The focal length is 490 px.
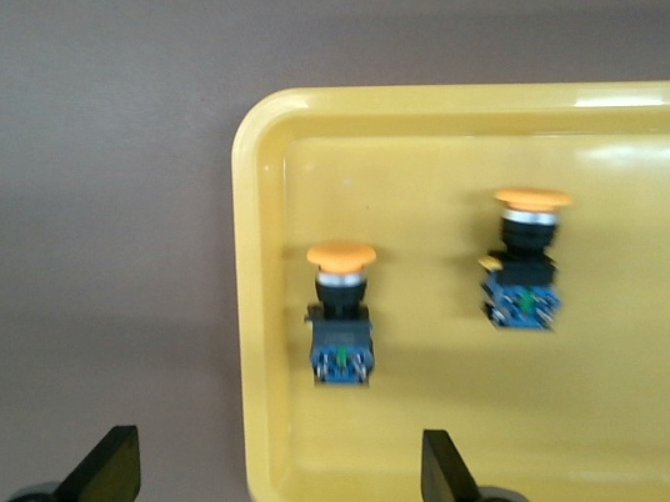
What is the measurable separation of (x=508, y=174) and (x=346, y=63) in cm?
11.4

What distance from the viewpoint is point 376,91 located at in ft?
0.849

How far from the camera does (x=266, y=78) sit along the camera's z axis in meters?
0.282

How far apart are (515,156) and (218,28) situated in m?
0.187

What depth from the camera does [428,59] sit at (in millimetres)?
278

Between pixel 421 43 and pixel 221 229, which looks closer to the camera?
pixel 421 43

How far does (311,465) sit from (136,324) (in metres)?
0.150

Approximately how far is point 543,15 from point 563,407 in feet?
0.772

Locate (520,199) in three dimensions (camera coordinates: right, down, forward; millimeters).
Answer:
(101, -28, 268)

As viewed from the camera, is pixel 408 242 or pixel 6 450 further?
pixel 6 450

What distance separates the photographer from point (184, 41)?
28.0 cm

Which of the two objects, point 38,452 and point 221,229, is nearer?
point 221,229

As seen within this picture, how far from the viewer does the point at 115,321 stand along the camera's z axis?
0.310 meters

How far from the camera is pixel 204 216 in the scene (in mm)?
297

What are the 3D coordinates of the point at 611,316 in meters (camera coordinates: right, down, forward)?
(0.169, 0.040, 0.300)

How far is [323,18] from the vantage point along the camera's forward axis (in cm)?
27.6

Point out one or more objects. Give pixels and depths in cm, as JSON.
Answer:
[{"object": "yellow tray", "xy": [614, 375], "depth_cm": 30.6}]

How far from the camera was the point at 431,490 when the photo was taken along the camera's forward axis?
0.134 metres
